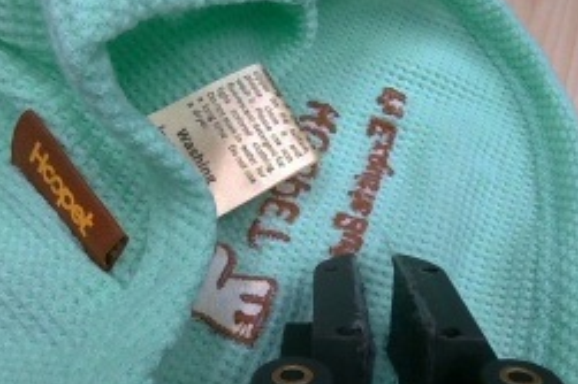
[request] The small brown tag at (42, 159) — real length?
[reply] Approx. 29 mm.
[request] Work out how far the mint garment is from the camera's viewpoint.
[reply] Approx. 85 mm.
